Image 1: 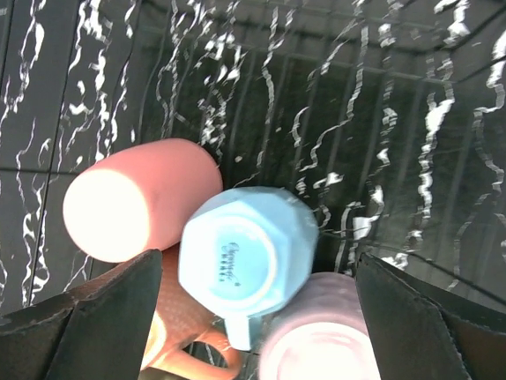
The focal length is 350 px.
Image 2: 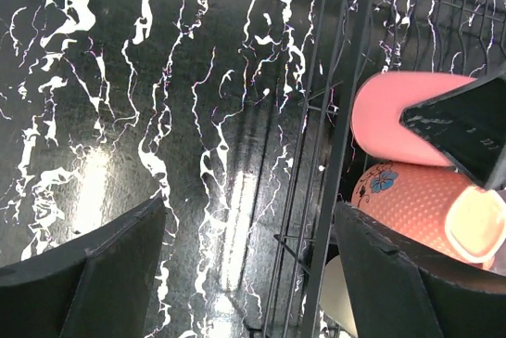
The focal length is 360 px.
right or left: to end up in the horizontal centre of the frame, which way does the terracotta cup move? left
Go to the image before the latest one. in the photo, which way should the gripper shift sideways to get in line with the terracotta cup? left
